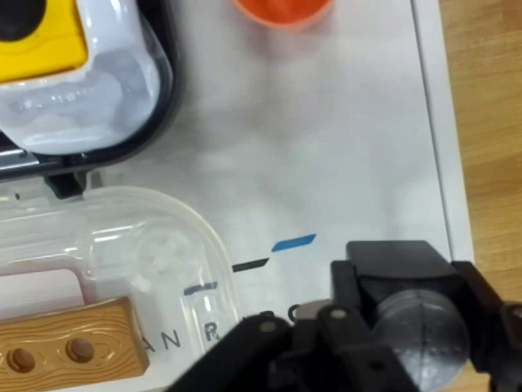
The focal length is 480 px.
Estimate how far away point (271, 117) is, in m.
0.212
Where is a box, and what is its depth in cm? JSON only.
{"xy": [155, 251], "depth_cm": 22.3}
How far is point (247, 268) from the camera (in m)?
0.226
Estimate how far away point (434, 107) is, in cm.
21.3
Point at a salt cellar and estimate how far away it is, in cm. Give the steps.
Pixel: (422, 336)
Edges: (391, 295), (458, 372)
Size in the image = sqrt((458 - 391)**2 + (372 - 295)**2) = 102 px
Actual size ~ 3.0 cm
Depth = focal length * actual size / size in the image = 480 * 3.0 / 102 = 14.1 cm
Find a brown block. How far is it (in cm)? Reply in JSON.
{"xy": [27, 353], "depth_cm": 22.9}
